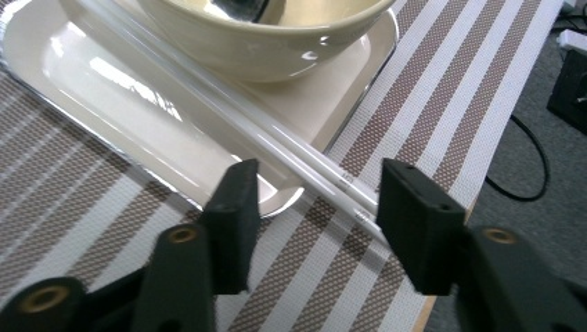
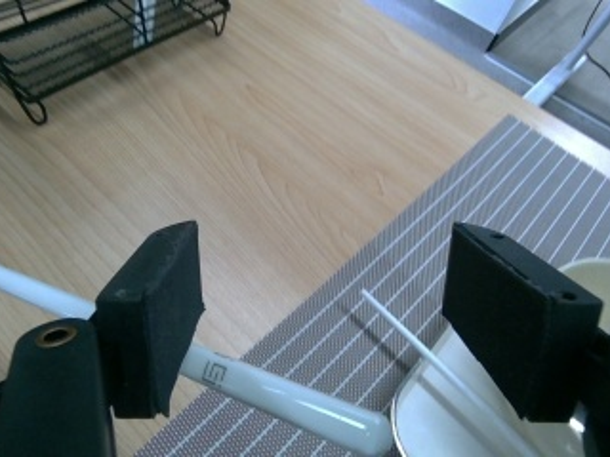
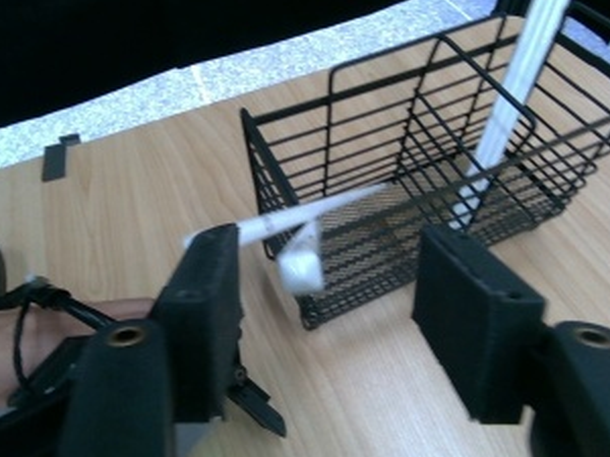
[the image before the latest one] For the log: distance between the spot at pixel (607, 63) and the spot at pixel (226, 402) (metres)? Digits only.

2.09

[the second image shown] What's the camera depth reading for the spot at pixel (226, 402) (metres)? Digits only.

0.22

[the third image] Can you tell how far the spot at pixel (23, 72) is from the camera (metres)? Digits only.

1.06

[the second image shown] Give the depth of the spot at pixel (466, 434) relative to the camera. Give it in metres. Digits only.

0.23

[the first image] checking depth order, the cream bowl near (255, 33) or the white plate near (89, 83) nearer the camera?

cream bowl

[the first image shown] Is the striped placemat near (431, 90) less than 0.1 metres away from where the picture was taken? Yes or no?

no

